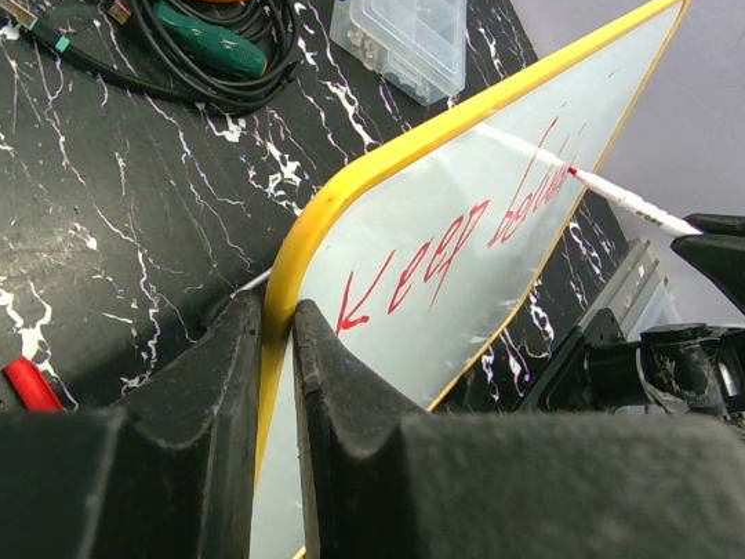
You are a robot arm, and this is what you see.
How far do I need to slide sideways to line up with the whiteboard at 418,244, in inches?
right 1.8 inches

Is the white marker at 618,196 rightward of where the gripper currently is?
yes

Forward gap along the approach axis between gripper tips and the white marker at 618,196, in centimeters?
14.6 centimeters

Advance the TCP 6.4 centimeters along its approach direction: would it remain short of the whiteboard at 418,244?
no

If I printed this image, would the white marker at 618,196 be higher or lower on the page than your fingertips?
higher

